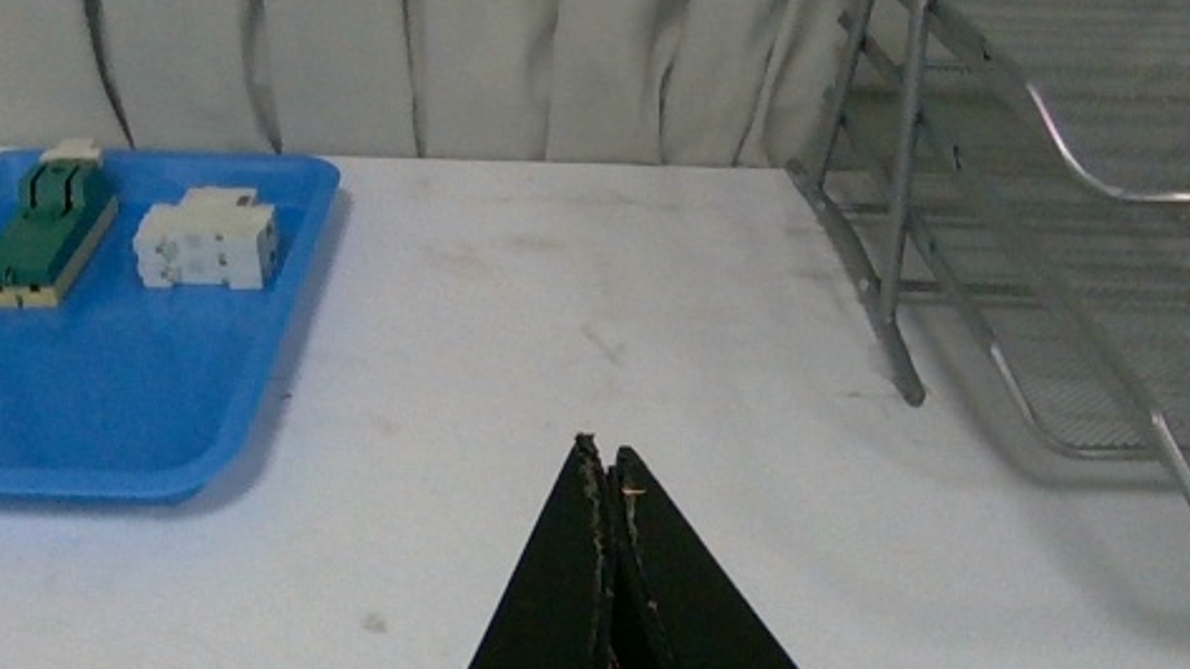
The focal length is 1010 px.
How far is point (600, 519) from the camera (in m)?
0.085
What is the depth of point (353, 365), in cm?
54.4
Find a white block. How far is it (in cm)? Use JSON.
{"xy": [210, 242], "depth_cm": 61.4}
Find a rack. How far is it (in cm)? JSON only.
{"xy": [914, 119], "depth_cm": 53.2}
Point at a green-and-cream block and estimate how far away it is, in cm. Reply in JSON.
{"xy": [49, 232], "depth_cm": 64.1}
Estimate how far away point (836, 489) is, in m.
0.466
